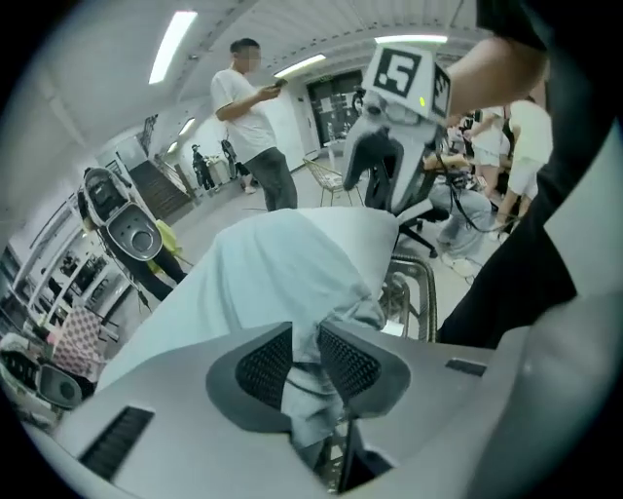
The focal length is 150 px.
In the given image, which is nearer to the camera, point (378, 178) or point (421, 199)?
point (421, 199)

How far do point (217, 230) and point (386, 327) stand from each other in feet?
8.601

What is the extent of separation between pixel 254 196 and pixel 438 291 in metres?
3.334

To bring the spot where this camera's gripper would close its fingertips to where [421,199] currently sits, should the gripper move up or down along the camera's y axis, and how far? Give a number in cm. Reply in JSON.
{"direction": "up", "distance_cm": 33.5}

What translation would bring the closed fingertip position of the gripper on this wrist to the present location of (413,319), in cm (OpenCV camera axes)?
(19.6, 8.2, 12.3)

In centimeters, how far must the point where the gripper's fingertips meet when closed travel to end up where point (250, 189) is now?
373.8

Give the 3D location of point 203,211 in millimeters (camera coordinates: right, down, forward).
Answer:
(-2534, -909, 3065)

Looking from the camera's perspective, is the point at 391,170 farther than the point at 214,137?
No

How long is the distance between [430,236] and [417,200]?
0.744m

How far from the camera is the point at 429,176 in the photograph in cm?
57.3

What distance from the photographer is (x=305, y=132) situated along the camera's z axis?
12.619 ft

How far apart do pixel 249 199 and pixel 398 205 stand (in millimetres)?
3251

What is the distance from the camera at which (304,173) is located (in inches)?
135.80

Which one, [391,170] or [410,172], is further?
[391,170]

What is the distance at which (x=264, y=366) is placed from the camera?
0.073m

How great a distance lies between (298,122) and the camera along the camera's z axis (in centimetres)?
351.0

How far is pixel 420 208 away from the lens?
0.736m

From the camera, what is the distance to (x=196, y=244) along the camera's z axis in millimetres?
2047

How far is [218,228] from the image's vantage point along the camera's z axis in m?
2.248

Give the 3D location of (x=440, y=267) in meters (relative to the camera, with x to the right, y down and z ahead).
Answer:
(1.051, 0.145, 0.929)

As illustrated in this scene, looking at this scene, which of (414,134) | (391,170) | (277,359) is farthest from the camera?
(391,170)

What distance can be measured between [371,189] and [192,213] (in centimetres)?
380.7

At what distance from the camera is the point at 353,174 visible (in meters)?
0.201

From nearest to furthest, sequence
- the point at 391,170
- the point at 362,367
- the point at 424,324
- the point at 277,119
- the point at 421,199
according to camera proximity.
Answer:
the point at 362,367 → the point at 424,324 → the point at 421,199 → the point at 391,170 → the point at 277,119

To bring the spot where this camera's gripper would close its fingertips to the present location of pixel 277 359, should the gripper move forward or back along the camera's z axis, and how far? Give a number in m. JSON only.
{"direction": "back", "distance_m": 0.023}

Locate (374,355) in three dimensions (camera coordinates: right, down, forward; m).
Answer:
(0.033, 0.053, 0.060)

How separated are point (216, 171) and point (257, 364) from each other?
17.642 ft
